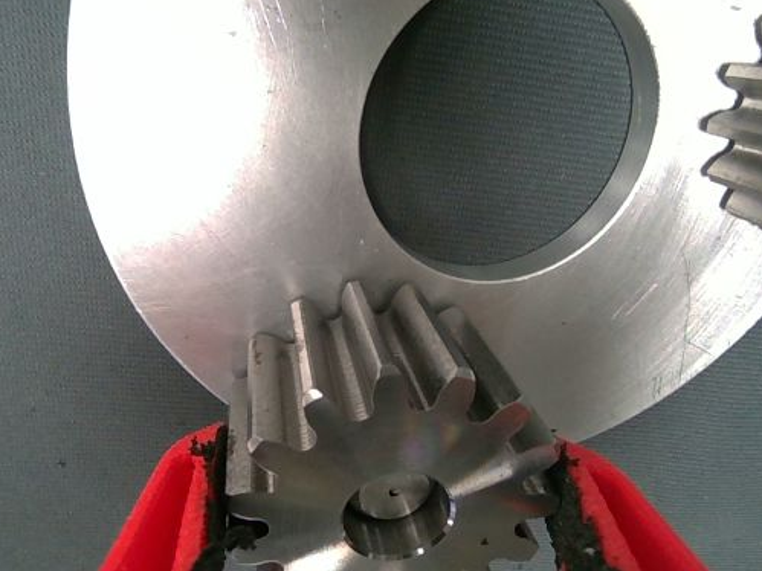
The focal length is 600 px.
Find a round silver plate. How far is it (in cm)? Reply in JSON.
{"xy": [228, 212], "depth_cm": 9.2}
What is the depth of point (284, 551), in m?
0.09
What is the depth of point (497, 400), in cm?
8.0
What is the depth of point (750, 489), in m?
0.15
